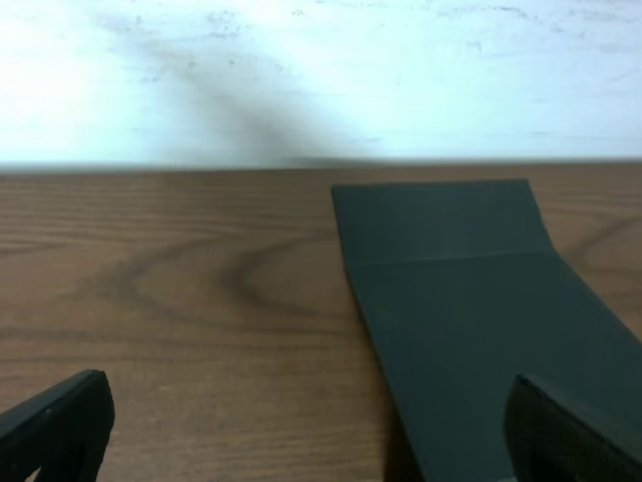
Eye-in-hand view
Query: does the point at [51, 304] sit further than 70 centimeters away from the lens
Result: No
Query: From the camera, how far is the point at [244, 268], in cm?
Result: Around 34.5 centimeters
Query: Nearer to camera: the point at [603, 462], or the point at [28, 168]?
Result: The point at [603, 462]
